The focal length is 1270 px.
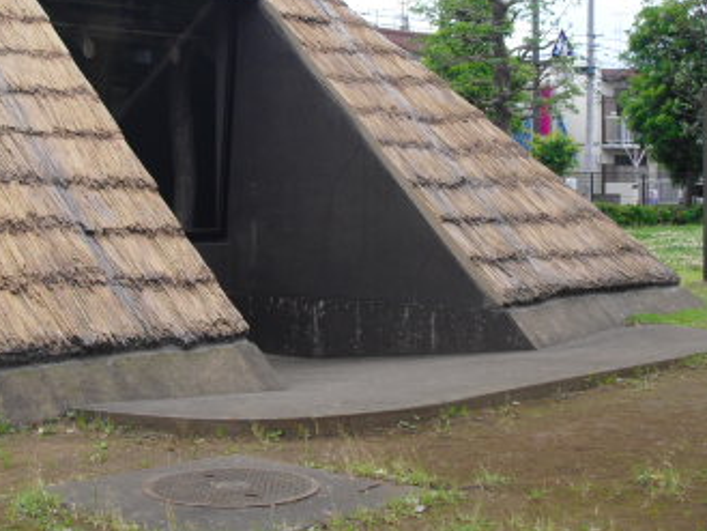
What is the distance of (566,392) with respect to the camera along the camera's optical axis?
355 inches

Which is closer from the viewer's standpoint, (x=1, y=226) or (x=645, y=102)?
(x=1, y=226)

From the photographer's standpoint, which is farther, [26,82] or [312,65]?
[312,65]

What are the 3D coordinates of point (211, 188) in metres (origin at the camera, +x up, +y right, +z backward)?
(0.80, -1.47, -13.08)

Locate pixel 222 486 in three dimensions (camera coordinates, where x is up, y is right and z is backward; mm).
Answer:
(-1072, -639, -6228)

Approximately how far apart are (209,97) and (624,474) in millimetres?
7617

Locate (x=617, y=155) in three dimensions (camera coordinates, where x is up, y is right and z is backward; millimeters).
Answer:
(6133, 14677, -71350)

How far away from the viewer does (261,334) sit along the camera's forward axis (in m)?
12.6

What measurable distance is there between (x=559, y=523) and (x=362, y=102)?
22.6 feet

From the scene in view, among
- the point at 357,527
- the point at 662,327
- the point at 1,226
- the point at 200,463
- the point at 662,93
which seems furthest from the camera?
the point at 662,93

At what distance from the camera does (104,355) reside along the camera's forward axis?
8239 millimetres

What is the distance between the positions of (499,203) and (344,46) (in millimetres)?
2357

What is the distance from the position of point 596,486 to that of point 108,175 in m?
4.64

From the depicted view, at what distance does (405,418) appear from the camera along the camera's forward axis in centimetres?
797

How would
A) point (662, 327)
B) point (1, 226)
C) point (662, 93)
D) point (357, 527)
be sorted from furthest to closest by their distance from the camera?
point (662, 93) → point (662, 327) → point (1, 226) → point (357, 527)

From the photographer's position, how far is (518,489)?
6297mm

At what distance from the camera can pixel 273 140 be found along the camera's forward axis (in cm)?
1241

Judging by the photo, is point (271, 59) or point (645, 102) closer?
point (271, 59)

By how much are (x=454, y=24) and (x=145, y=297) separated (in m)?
29.4

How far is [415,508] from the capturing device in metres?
5.84

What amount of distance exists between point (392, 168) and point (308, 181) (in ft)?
3.72

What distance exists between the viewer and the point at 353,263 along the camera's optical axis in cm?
1169

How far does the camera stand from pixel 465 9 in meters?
37.2
